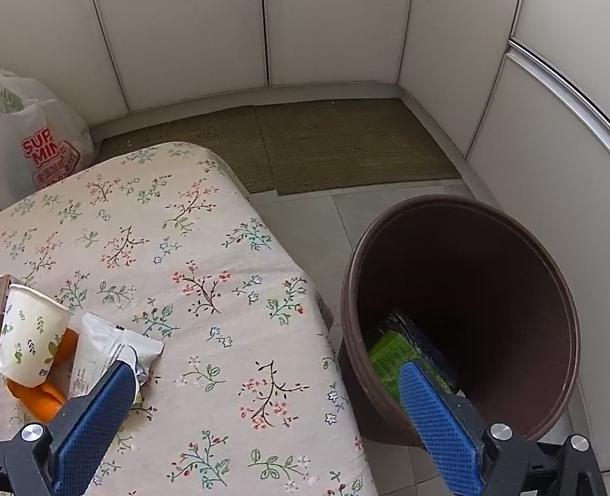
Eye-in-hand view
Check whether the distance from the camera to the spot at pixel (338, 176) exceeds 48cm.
Yes
